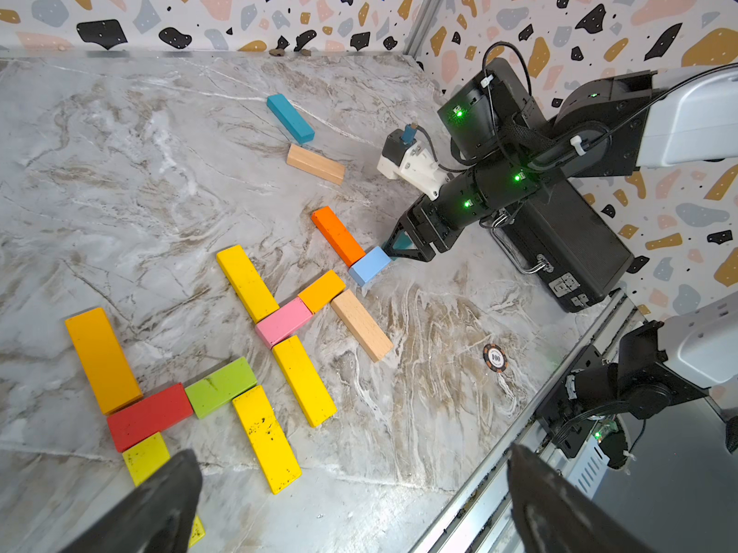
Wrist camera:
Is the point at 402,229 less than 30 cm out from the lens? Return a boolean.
false
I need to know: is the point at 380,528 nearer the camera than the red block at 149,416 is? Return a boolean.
false
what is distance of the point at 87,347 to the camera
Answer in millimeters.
The range from the camera to the point at 87,347 is 263 mm.
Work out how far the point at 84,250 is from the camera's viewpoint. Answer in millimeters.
The distance from the camera to the point at 84,250 is 308 mm.
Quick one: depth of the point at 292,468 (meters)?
Looking through the camera, the point at 292,468 is about 0.284 m away.
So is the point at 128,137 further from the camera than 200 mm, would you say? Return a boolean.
true
